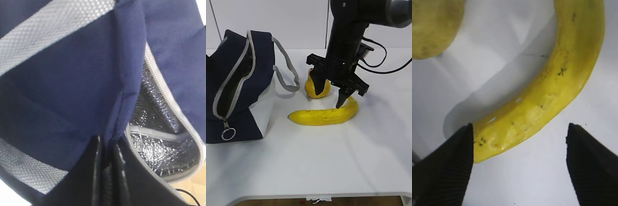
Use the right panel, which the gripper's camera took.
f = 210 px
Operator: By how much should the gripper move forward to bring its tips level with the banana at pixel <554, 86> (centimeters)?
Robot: 4.2 centimeters more.
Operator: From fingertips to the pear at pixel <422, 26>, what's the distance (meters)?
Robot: The pear at pixel <422, 26> is 0.092 meters away.
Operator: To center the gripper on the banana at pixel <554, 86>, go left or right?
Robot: I'd say right.
